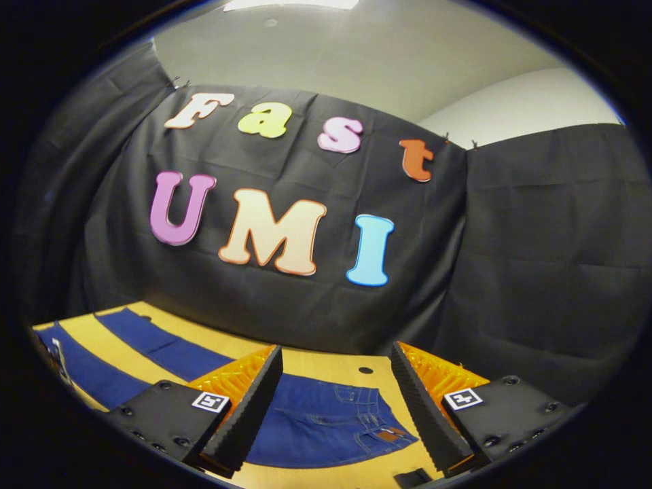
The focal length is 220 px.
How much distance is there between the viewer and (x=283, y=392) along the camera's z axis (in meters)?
0.443

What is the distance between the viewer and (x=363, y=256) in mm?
853

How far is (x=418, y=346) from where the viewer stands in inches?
34.09

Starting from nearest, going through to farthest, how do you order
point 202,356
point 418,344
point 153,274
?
point 202,356
point 153,274
point 418,344

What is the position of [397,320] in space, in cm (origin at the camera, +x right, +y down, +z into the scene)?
(31.9, 39.0, 88.4)

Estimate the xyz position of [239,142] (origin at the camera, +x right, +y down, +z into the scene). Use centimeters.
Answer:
(-39.2, -51.2, 81.7)

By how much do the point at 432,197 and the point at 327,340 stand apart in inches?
34.84

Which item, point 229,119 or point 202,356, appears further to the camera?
point 229,119

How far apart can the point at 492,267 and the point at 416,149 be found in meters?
0.756

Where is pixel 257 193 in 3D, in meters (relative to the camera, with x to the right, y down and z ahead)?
(-0.274, -0.232, 0.817)

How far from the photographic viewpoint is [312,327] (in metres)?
0.804

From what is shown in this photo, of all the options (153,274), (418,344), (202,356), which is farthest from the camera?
(418,344)

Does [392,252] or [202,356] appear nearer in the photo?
[202,356]

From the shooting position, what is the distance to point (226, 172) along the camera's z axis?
0.802 metres

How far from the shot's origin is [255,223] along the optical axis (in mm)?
807

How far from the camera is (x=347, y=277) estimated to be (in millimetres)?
839

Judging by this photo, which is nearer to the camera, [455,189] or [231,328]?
[231,328]

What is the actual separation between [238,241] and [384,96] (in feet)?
7.571

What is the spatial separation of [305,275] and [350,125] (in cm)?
82.2

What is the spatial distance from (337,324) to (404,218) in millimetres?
584

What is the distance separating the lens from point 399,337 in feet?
2.876

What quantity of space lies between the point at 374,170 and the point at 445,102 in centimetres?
186.8

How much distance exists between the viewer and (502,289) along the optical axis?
64.9 centimetres
